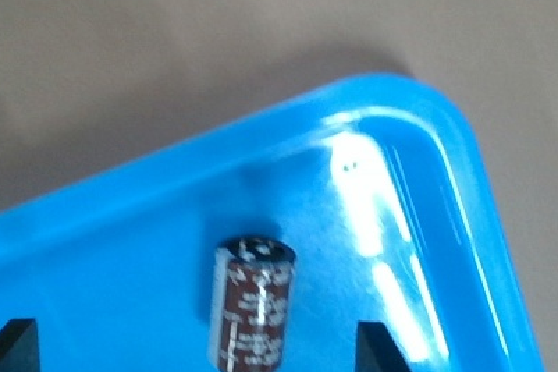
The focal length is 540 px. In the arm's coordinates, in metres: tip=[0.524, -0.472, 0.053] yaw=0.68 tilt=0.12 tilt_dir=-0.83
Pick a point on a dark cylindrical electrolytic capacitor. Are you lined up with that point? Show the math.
Dark cylindrical electrolytic capacitor: at (253, 308)
Going straight down, the gripper lands at: (204, 270)
Error right in the image ≈ 0.019 m
Error up in the image ≈ -0.002 m
Image right, in the arm's axes = (cos(yaw), sin(yaw)) = (cos(0.68), sin(0.68)) = (0.778, 0.629)
Image up, in the arm's axes = (-sin(yaw), cos(yaw)) = (-0.629, 0.778)
Move = error right * image right + error up * image up = 0.019 * (0.778, 0.629) + (-0.002) * (-0.629, 0.778) = (0.016, 0.010) m
Target = tip + move = (0.524, -0.472) + (0.016, 0.010) = (0.540, -0.462) m
Length of the move = sqrt(0.016^2 + 0.010^2) = 0.019 m
Lined up (within 0.02 m)? 0.019 < 0.02, so yes
